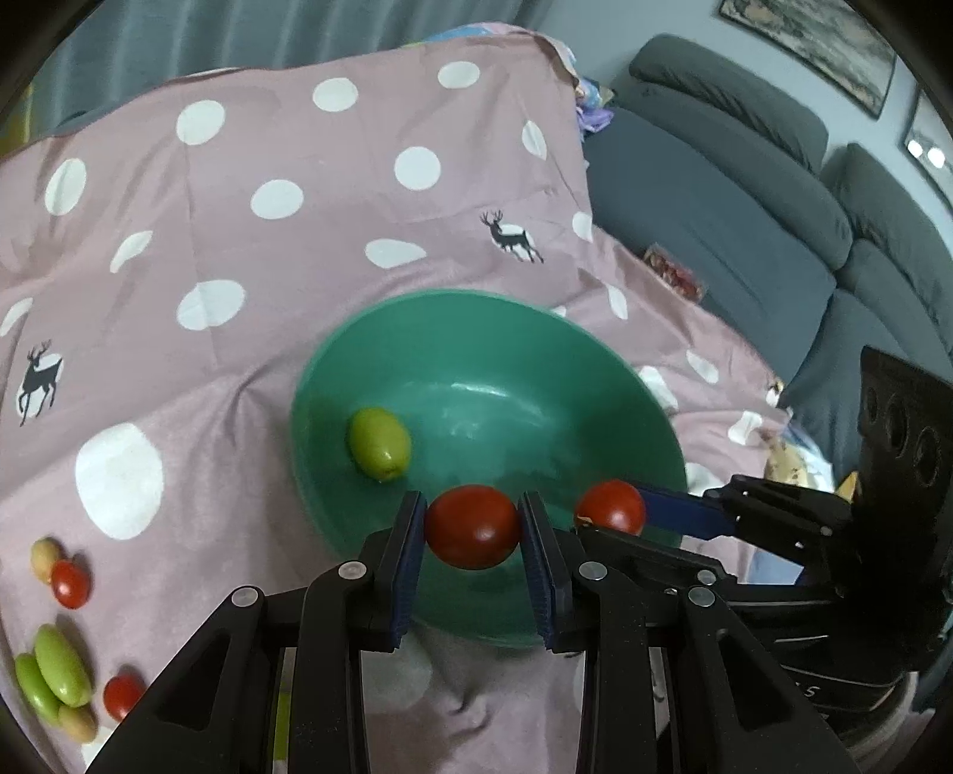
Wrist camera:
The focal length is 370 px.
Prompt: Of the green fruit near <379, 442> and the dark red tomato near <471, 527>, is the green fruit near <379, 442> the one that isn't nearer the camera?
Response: yes

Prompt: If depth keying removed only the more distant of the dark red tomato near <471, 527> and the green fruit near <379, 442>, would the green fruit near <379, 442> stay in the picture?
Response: no

